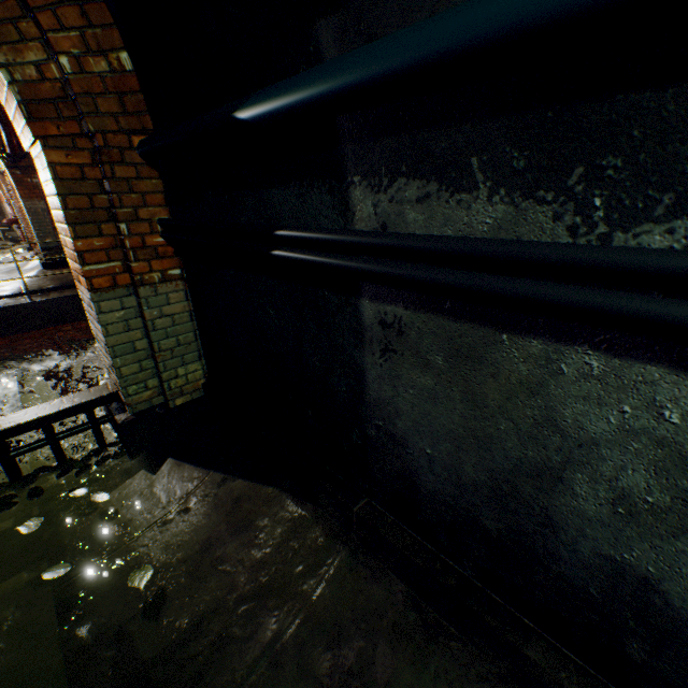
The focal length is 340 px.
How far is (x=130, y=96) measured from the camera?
89.9 inches

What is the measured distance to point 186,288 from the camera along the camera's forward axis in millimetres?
2898

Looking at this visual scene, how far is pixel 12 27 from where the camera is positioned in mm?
1962

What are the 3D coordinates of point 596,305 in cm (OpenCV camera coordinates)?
(56, -9, 77)

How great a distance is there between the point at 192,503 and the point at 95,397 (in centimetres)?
136

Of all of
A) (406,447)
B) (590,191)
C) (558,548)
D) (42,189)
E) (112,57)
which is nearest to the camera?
(590,191)

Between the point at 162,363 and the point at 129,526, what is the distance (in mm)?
1227

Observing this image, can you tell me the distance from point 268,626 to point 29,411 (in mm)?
2583

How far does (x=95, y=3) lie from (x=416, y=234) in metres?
2.60

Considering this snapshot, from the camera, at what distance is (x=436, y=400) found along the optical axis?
1.36 meters

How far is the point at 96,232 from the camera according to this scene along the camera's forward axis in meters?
2.50

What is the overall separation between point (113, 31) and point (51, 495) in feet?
11.1

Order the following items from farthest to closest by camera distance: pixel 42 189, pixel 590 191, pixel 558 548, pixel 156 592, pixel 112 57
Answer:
pixel 42 189 → pixel 112 57 → pixel 156 592 → pixel 558 548 → pixel 590 191

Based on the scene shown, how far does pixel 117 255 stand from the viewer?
2631 mm

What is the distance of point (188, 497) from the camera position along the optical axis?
256 cm

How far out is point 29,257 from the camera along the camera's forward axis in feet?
40.7

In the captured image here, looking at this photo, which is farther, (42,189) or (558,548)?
(42,189)

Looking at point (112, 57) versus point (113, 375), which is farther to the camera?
point (113, 375)

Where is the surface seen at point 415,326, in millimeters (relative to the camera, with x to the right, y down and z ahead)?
(274, -68, 1320)

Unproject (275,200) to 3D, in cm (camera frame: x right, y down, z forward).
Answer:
(-34, -71, 170)

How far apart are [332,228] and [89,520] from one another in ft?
9.11

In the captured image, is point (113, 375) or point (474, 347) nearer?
point (474, 347)

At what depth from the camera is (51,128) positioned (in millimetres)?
2182
